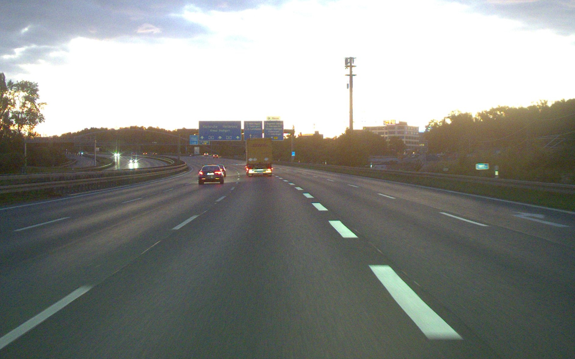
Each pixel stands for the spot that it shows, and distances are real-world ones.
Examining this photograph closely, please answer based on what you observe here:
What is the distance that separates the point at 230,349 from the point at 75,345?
138 centimetres

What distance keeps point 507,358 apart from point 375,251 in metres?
9.85

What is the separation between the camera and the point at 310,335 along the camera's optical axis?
942 centimetres

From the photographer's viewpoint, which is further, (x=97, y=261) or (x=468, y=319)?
(x=97, y=261)

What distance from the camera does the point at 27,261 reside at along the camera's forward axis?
16.6 m

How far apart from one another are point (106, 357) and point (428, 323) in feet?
10.9

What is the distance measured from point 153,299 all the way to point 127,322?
1761 millimetres

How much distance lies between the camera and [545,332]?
380 inches

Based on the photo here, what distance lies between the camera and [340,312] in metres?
10.9

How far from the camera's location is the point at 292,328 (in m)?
9.74

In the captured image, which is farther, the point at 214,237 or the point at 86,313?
the point at 214,237

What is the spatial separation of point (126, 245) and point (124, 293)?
7.33 m

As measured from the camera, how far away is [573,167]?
49836mm

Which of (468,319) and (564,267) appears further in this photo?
(564,267)

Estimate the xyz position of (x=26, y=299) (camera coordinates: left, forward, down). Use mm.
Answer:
(3010, 12059, 1373)

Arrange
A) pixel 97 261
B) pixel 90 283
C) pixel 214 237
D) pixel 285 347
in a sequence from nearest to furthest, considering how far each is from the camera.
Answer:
pixel 285 347, pixel 90 283, pixel 97 261, pixel 214 237

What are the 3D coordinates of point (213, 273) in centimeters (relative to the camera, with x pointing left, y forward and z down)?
(104, 1474, 132)

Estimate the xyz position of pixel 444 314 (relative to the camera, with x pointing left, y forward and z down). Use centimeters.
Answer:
(-161, 1073, 138)

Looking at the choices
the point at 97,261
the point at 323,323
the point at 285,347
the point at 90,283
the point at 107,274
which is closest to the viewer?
the point at 285,347

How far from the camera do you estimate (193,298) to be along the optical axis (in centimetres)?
1197

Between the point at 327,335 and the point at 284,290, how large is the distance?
11.2ft

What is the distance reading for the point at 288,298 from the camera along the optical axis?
1205cm

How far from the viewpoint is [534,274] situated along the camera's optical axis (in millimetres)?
14400
